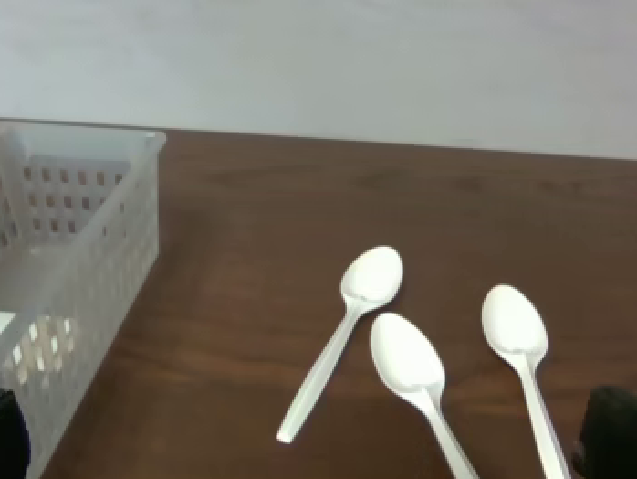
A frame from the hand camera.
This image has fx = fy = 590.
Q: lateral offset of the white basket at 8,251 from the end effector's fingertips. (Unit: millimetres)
200 mm to the left.
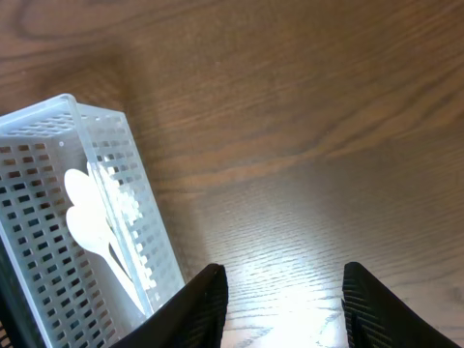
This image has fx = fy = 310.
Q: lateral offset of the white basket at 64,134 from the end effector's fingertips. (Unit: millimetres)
253 mm to the left.
